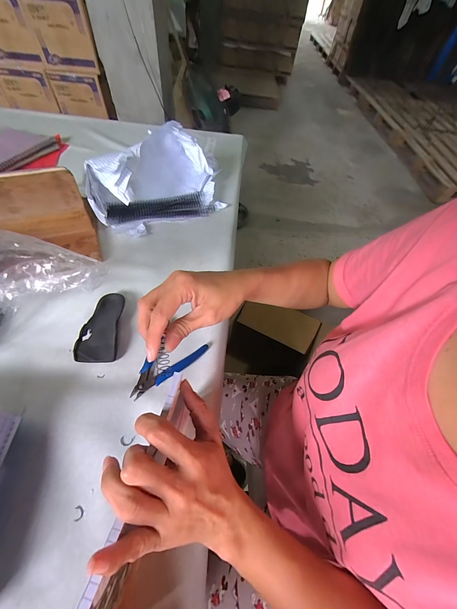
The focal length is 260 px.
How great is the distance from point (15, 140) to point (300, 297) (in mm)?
892

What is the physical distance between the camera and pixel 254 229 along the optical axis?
71.47 inches

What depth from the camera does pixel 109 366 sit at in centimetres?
38.1

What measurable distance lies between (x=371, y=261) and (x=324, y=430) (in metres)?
0.190

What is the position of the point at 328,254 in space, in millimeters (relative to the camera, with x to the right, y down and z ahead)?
(694, -343, 1790)

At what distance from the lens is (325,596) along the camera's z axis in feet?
0.699

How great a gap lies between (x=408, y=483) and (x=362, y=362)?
9.1 cm

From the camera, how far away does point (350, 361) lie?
9.63 inches

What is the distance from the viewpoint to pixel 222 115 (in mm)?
1312

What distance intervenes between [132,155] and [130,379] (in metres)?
0.425

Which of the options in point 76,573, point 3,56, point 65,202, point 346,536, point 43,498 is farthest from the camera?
point 3,56

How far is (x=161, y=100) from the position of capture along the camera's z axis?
4.091 feet

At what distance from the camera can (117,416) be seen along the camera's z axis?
1.106ft

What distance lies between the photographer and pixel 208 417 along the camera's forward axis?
0.798 ft

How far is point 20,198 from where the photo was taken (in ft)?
1.434

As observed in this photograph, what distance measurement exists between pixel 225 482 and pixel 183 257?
15.53 inches

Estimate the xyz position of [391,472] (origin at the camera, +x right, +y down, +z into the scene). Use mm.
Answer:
(125, 129, 198)

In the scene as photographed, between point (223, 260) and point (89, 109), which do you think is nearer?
point (223, 260)

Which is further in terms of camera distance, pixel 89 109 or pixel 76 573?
pixel 89 109

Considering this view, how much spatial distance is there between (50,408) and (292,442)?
33.8 centimetres

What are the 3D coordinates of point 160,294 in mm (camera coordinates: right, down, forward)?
(-67, -10, 254)

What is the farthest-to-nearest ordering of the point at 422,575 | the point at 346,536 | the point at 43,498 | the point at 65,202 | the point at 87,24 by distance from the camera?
the point at 87,24, the point at 65,202, the point at 43,498, the point at 346,536, the point at 422,575

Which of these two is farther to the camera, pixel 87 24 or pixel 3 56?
pixel 3 56
